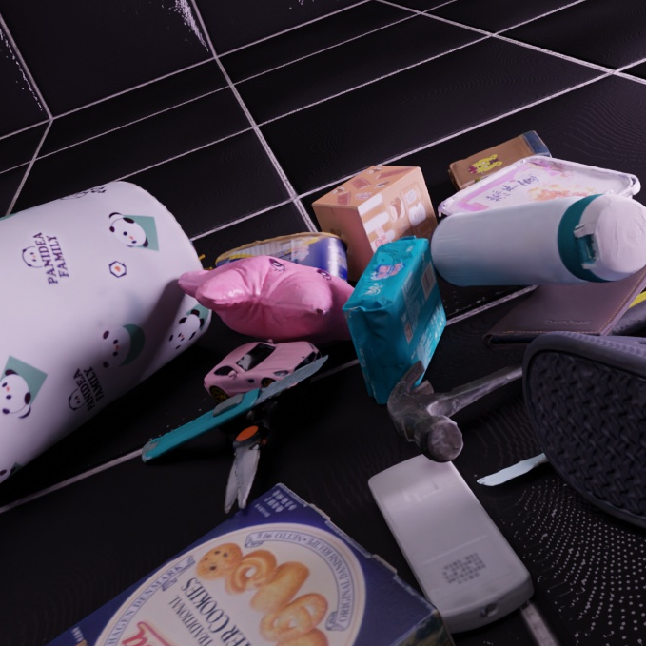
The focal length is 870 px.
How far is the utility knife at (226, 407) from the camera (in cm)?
69.7
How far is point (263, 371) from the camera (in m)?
0.712
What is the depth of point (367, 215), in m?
0.881
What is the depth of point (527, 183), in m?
0.820
